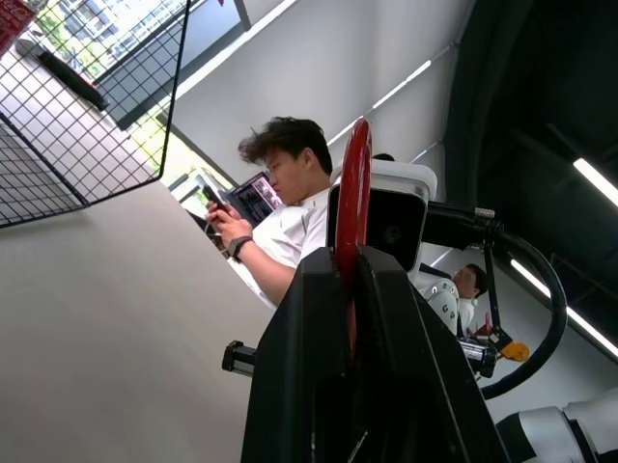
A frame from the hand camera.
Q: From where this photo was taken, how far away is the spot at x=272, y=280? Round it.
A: Approx. 90 cm
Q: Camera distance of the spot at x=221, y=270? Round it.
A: Approx. 68 cm
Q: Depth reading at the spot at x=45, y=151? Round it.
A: Approx. 35 cm
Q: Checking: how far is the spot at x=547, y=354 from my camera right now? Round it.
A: Approx. 17 cm
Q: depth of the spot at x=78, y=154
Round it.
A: Approx. 42 cm
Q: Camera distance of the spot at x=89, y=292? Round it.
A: Approx. 26 cm
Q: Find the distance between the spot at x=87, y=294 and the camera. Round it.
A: Approx. 25 cm
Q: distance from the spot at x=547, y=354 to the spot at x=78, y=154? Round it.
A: Approx. 46 cm
